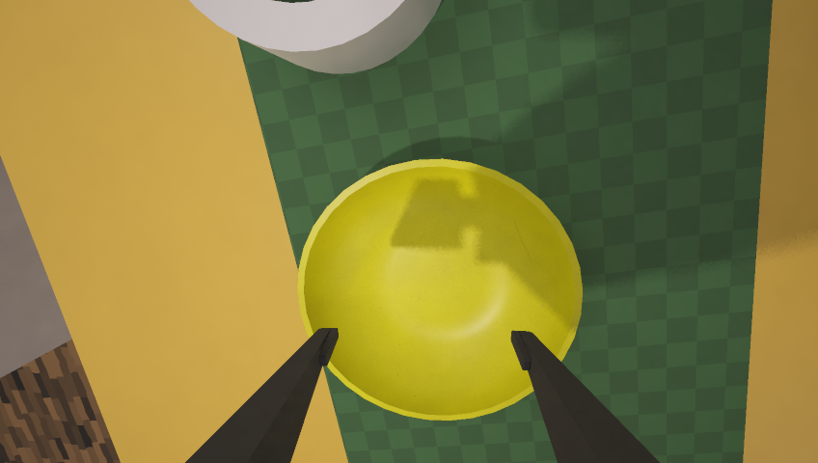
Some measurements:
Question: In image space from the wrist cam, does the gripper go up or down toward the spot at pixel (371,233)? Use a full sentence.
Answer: The gripper, to aim squarely at the spot at pixel (371,233), must move in the image up.

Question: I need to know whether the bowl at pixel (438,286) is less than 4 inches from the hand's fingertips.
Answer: yes

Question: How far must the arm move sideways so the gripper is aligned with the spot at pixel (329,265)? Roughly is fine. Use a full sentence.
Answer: Measured sideways from the fingers, the position of the spot at pixel (329,265) is 2 inches to the left.

